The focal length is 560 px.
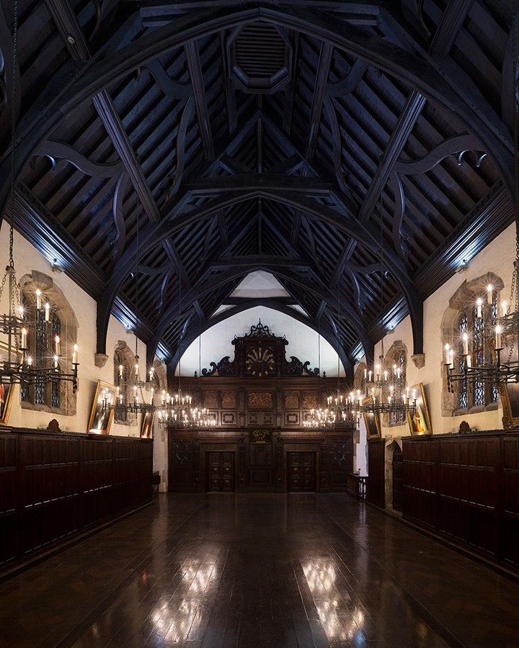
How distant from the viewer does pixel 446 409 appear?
10914mm

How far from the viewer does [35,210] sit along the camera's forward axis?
883 centimetres

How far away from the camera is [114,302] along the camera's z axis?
13750 mm

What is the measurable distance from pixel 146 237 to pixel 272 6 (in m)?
5.98

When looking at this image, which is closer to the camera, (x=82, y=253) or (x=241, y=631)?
(x=241, y=631)

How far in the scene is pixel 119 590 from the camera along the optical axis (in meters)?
6.68

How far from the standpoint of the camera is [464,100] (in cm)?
726

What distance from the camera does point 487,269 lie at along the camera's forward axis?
30.0ft

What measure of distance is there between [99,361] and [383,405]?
259 inches

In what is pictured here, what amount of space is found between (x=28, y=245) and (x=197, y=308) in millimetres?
10887

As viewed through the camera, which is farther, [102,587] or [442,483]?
[442,483]

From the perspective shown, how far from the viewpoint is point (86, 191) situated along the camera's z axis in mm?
9820

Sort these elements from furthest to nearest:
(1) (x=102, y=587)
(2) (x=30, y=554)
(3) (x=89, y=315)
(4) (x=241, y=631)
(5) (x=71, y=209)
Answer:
(3) (x=89, y=315) → (5) (x=71, y=209) → (2) (x=30, y=554) → (1) (x=102, y=587) → (4) (x=241, y=631)

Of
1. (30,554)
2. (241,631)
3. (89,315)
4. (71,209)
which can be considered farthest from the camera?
(89,315)

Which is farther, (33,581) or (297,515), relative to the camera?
(297,515)

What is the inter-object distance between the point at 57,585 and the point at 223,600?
2.18 m

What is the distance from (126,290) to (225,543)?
7.23 m

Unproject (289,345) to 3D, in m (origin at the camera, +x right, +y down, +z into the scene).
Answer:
(1.20, 0.85, 22.33)

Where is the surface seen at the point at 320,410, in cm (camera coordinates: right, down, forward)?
(195, 276, 1792)

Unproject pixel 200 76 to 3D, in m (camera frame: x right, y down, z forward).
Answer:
(-1.01, -4.19, 9.45)

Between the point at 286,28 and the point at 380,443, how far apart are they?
11.1 meters

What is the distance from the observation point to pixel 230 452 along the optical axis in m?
21.4

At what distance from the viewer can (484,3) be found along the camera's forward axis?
630 centimetres
